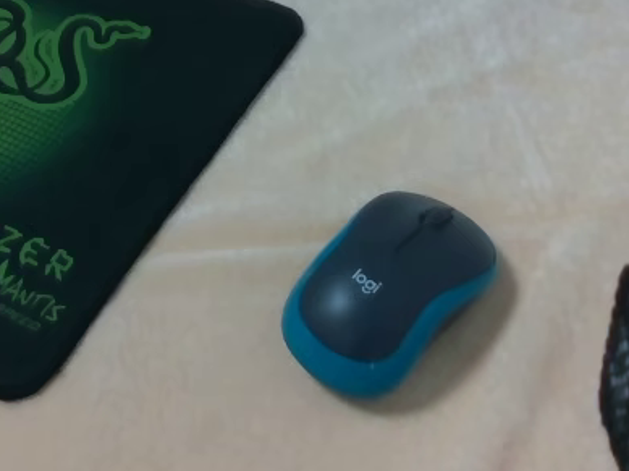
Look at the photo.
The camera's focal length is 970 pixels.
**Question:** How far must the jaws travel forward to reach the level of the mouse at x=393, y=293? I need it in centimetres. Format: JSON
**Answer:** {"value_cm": 21.2}

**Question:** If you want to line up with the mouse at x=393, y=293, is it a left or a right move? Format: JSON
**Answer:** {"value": "right"}

